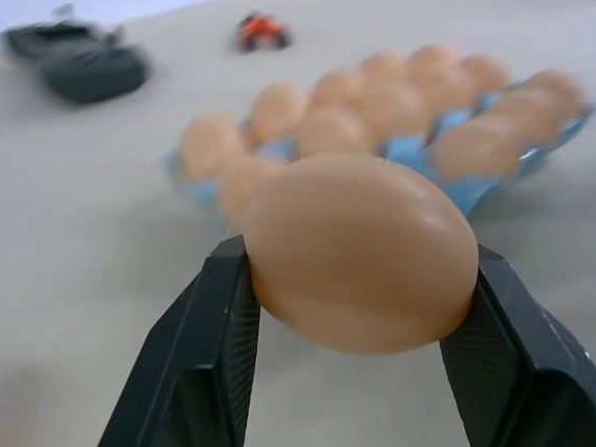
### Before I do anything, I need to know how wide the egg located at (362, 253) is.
approx. 1.7 in

